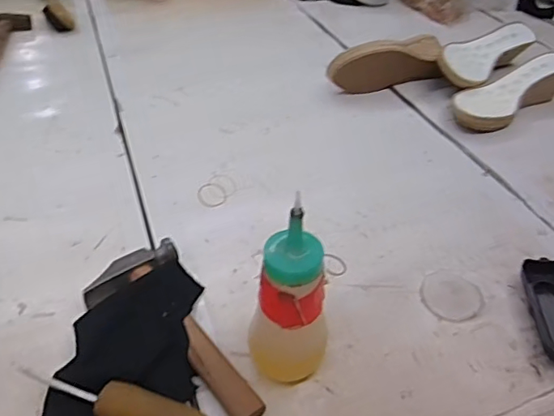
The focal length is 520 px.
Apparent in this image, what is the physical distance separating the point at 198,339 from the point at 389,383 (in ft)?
0.543

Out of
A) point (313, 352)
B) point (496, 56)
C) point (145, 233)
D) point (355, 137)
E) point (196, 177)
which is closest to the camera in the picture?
point (313, 352)

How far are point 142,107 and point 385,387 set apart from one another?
21.16 inches

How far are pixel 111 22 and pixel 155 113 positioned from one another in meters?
0.379

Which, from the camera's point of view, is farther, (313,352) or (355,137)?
(355,137)

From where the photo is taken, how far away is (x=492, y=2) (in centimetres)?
117.4

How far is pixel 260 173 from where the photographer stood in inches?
25.54

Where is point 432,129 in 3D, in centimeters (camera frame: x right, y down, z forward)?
(23.4, -11.9, 75.0)

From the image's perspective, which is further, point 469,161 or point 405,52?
point 405,52

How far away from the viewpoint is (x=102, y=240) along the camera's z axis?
22.25 inches

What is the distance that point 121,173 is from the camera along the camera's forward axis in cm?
64.8

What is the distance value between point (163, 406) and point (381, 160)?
1.395 feet

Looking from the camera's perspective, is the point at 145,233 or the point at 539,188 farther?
the point at 539,188

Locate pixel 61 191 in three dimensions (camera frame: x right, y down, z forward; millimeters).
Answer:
(-245, -21, 617)

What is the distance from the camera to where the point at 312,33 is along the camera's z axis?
103.0 cm

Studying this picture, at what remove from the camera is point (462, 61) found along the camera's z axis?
840mm

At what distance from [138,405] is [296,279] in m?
0.150

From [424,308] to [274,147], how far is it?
0.994 feet

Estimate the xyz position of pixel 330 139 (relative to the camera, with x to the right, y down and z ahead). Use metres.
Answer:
(0.078, -0.099, 0.731)

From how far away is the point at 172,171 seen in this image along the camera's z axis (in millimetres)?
656

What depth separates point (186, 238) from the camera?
0.573 meters

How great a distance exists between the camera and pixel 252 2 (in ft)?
3.753

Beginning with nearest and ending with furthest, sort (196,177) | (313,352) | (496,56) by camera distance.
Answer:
(313,352), (196,177), (496,56)
